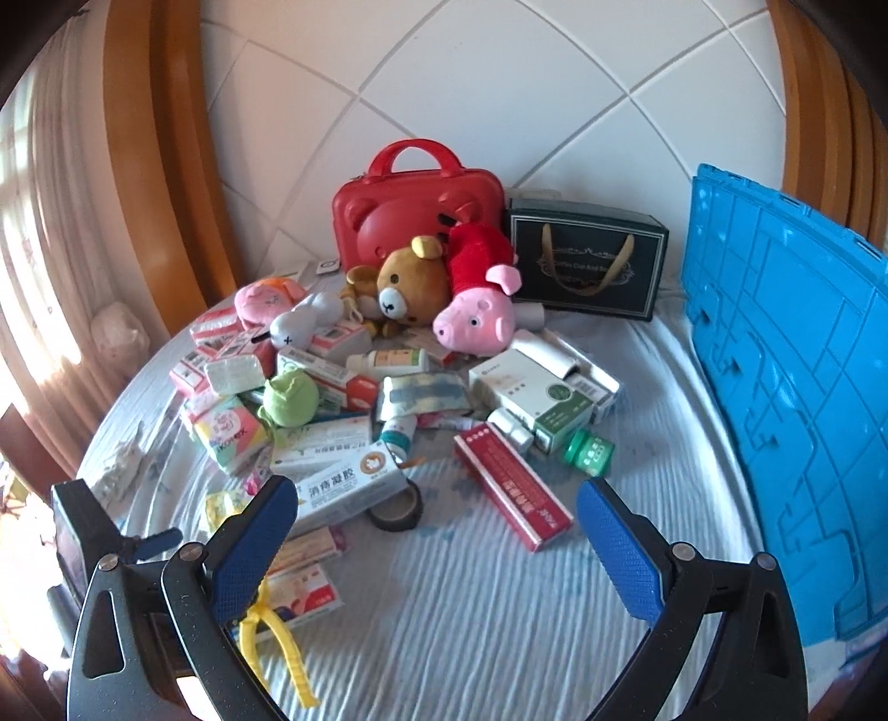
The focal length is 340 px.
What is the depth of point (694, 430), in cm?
33.4
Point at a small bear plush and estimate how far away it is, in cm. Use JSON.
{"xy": [411, 279], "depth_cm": 46.6}
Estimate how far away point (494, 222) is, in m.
0.496
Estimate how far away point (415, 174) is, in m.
0.498
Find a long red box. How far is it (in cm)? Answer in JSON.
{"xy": [531, 509], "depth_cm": 28.2}
